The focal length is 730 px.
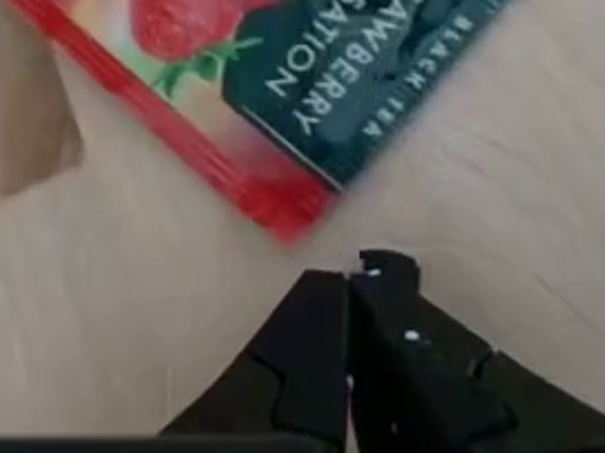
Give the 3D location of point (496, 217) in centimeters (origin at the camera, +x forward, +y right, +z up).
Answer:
(10.7, 2.8, 0.1)

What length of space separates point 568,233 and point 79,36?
0.081m

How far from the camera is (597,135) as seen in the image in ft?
0.346

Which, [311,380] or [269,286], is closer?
[311,380]

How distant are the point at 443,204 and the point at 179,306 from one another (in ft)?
0.140

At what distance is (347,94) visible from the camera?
0.359ft

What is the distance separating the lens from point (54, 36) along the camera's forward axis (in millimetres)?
116

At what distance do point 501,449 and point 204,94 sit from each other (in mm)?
73

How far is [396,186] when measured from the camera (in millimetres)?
109

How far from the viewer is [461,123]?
0.108 meters

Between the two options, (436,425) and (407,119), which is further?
(407,119)

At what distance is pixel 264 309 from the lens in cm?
11.0

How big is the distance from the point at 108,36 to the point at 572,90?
7.2cm

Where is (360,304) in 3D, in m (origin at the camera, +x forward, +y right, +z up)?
(0.091, 0.007, -0.009)

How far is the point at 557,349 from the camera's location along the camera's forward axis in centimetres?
10.5

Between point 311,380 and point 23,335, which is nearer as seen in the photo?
point 311,380

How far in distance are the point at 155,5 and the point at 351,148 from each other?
0.130 ft

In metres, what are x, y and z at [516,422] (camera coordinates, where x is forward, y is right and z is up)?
(0.063, 0.018, -0.016)

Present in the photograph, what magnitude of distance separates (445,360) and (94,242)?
0.204 feet

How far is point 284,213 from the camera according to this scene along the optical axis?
4.32 inches

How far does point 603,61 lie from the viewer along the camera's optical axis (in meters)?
0.106
